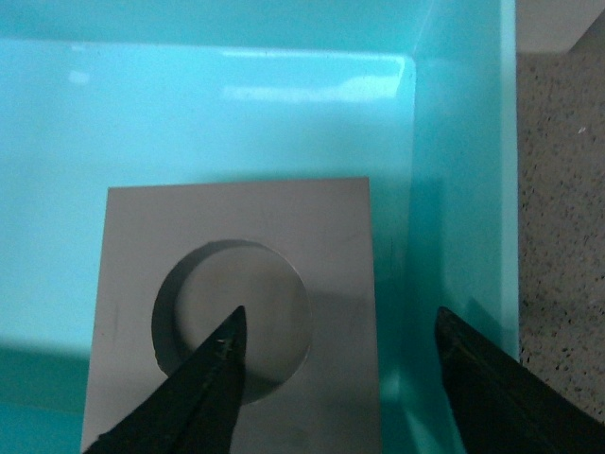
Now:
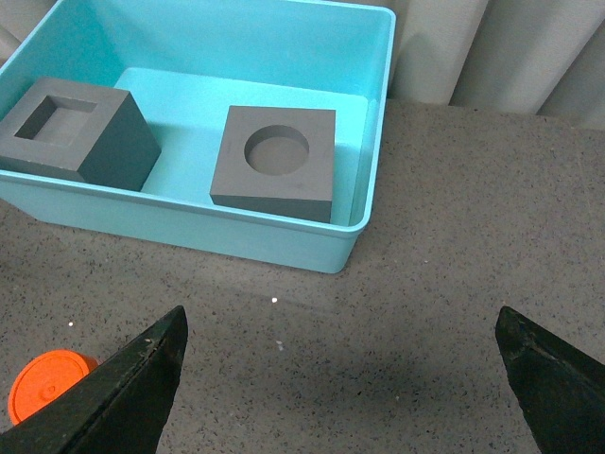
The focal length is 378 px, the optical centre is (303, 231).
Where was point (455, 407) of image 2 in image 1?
out of view
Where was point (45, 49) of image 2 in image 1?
out of view
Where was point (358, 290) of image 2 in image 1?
out of view
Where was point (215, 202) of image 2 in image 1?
out of view
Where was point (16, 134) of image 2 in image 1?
out of view
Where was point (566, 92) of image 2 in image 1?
out of view
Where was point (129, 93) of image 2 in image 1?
out of view
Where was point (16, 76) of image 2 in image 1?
out of view
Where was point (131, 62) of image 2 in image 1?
out of view
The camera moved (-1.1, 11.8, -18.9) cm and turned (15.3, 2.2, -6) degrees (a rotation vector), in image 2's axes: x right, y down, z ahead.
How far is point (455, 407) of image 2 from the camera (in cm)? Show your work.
Same point in image 1: out of view, so can't triangulate
Estimated depth: about 27.8 cm
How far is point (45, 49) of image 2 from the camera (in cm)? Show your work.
Same point in image 1: out of view, so can't triangulate
Estimated depth: about 34.6 cm
